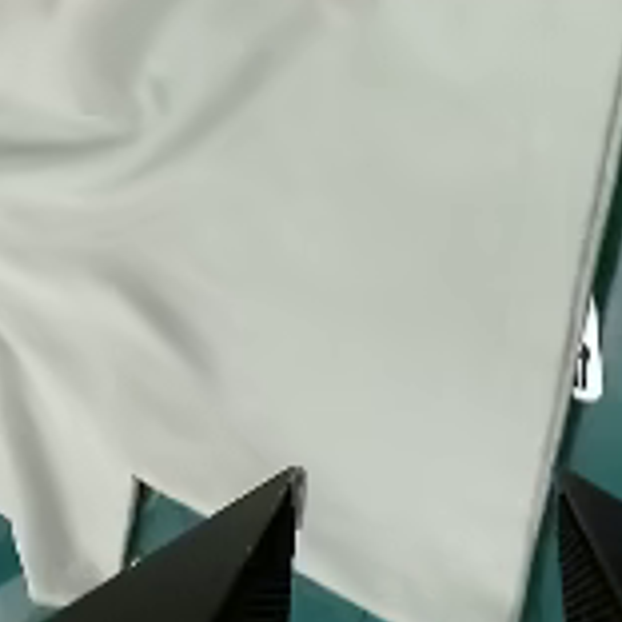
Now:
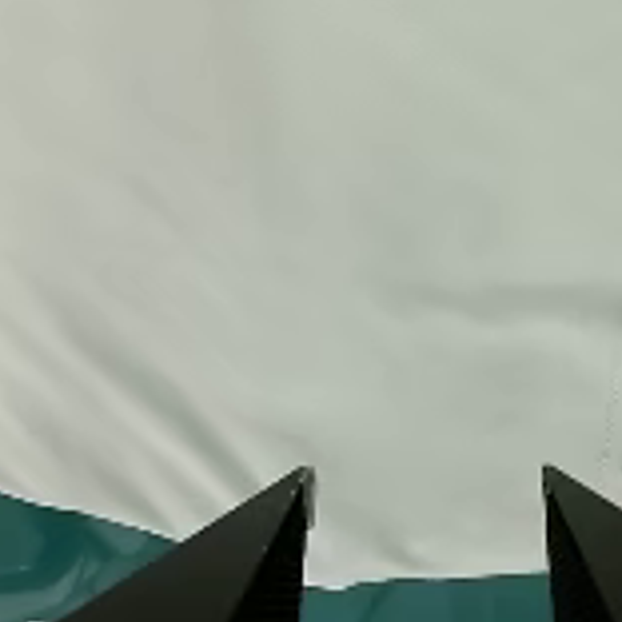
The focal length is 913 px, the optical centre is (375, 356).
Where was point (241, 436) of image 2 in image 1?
hidden
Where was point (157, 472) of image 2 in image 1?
hidden
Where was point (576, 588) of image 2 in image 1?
on the gripper
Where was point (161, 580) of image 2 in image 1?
on the gripper
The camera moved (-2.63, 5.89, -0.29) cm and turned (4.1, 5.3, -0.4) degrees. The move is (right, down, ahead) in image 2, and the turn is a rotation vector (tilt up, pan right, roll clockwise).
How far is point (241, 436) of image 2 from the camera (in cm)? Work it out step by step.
Match in image 1: hidden, so can't triangulate
Depth: about 36.1 cm
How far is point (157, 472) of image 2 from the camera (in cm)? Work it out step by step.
Match in image 1: hidden, so can't triangulate
Depth: about 38.3 cm
